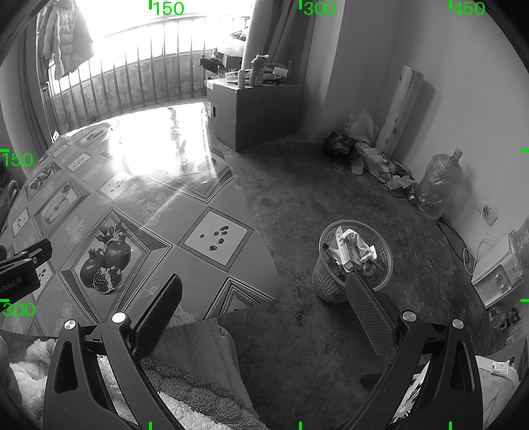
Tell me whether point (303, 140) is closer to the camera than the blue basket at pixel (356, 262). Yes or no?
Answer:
no
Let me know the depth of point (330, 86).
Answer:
1075 millimeters
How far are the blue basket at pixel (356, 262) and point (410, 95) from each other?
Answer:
1236 millimeters
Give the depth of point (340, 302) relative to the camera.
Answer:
621 millimeters
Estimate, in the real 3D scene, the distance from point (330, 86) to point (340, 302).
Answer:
1253 millimeters
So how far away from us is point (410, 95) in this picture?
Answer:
888 millimeters
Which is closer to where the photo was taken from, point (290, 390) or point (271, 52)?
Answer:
point (290, 390)
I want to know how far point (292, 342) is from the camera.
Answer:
554 millimeters
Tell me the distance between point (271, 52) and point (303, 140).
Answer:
731 millimeters
